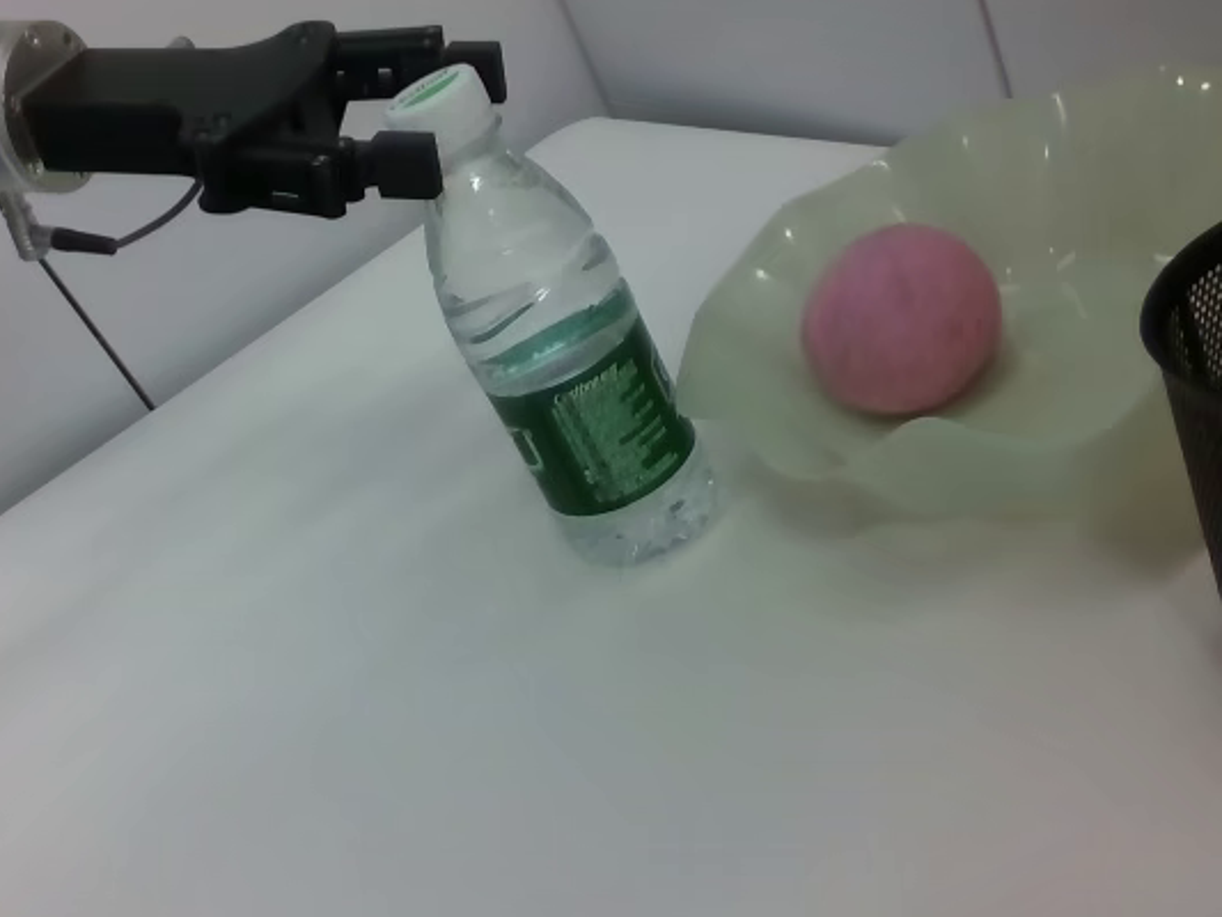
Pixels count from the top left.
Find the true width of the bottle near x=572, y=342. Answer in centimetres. I'd put it at 6 cm.
